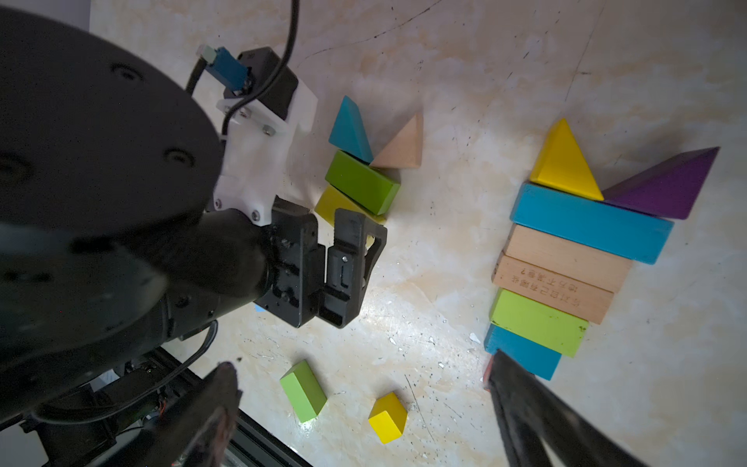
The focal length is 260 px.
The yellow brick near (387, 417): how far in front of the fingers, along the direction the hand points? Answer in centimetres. 8.5
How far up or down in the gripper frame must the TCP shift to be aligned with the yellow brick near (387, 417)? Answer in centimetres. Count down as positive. 17.8
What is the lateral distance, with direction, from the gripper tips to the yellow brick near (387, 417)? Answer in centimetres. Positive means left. -2.1
